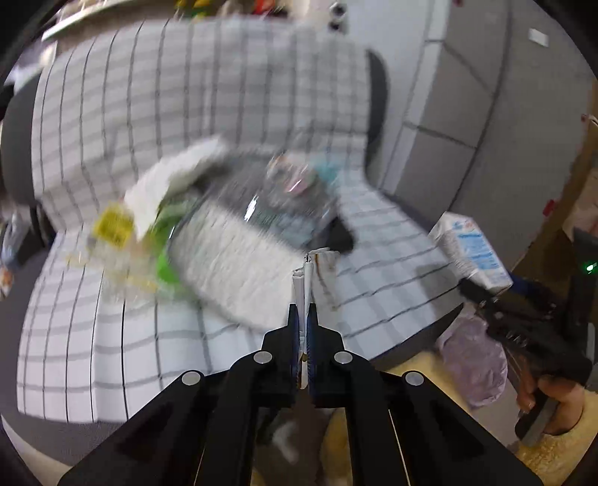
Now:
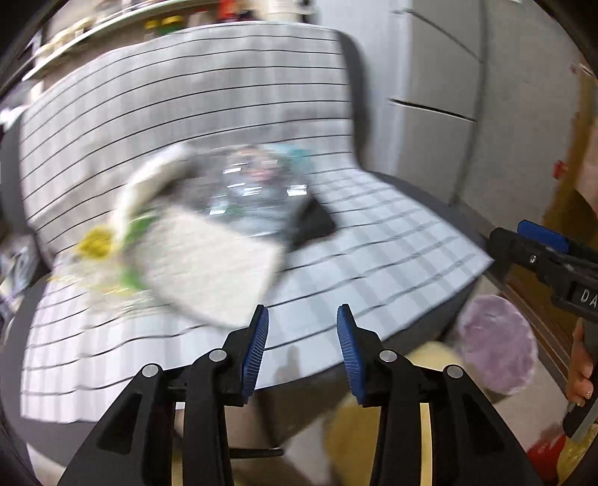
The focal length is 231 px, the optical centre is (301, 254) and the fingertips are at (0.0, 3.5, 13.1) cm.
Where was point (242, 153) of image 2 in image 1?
[278, 161]
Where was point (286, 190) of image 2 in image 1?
[317, 204]
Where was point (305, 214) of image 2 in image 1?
[329, 229]
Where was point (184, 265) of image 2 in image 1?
[219, 264]
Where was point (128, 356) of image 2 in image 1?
[156, 353]
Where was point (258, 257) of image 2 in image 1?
[289, 265]
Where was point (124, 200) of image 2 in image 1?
[154, 187]
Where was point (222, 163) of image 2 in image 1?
[258, 167]
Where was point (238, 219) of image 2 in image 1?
[272, 224]
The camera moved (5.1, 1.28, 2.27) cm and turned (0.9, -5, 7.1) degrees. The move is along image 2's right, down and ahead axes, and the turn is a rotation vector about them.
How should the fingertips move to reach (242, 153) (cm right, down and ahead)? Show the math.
Same point in image 1: (278, 161)
Lens distortion: too large to triangulate
Depth ≈ 24.4 cm
Right of the camera ≈ -6.9 cm
Down from the camera ≈ -11.8 cm
From the fingertips = (right, down, depth) - fingertips = (-6.9, -11.8, 24.4) - (0.0, 3.5, 13.1) = (-6.9, -15.3, 11.3) cm
Between the fingers? no
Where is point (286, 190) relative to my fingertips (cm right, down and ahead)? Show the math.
Same point in image 1: (317, 204)
Lens distortion: small
Without the rotation = (317, 204) rotated by (-0.9, 5, -7.1) degrees = (331, 205)
Shift in x = 331 - 286 = 45 px
Pixels from centre = 331 - 301 = 30 px
Depth = (focal length * move right - pixels from centre * move ahead) / shift = (231 * 5.1 - 30 * 2.27) / 45 = (1178.1 - 68.1) / 45 = 1110 / 45 = 24.7 cm
Right of the camera ≈ -1.6 cm
Down from the camera ≈ -7.1 cm
From the fingertips = (right, down, depth) - fingertips = (-1.6, -7.1, 24.7) - (0.0, 3.5, 13.1) = (-1.6, -10.6, 11.6) cm
Between the fingers? no
